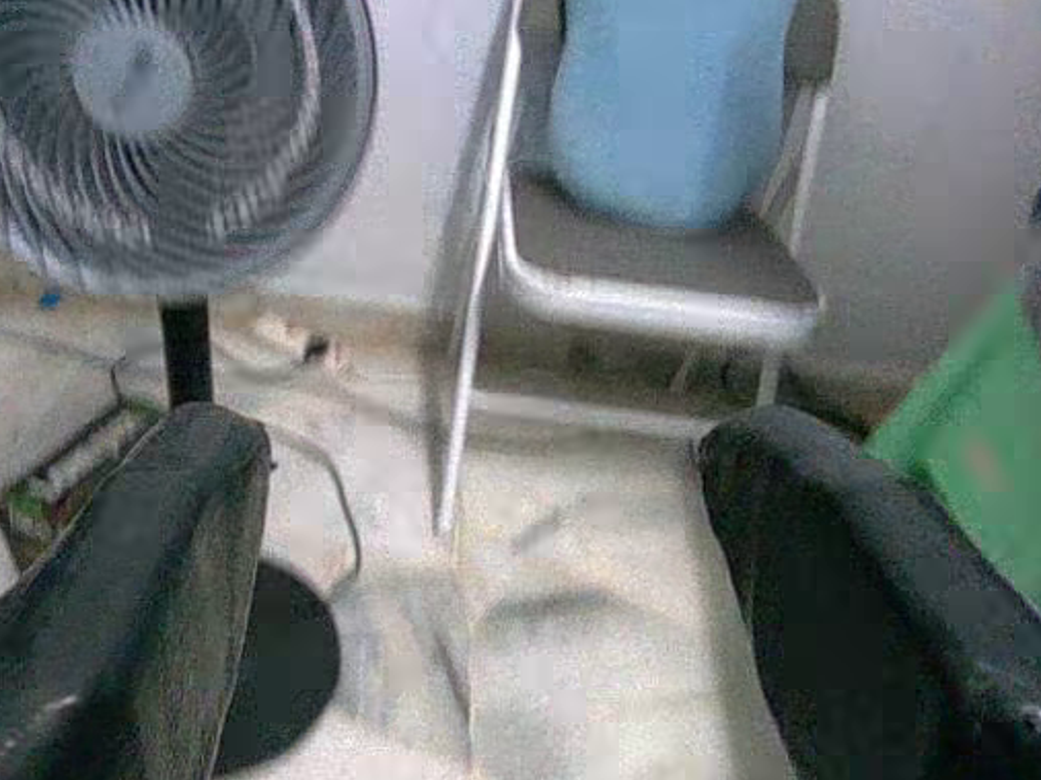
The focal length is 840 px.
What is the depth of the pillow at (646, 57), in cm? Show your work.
True size ≈ 25.7 cm
Endpoints: (565, 50), (782, 69)
Apparent size = sqrt((782 - 565)^2 + (69 - 50)^2) = 218 px
Distance = focal length * true size / apparent size = 840 * 25.7 / 218 = 99.0 cm
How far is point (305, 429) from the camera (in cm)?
121.3
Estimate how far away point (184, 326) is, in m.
0.66
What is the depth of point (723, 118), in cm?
98.6
